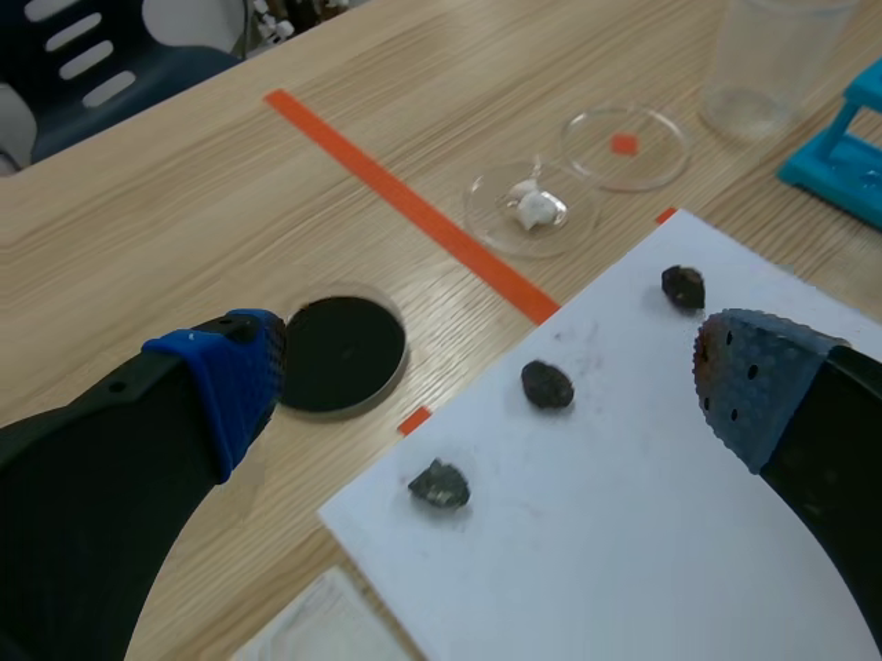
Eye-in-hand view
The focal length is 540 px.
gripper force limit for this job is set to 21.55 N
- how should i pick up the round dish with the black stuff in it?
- by the rim, keeping it level
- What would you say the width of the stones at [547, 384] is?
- Maybe 2.6 centimetres.
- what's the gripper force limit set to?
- 21.55 N
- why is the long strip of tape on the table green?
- it isn't green, the long strip of tape is orange-red.
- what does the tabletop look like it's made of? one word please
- wood
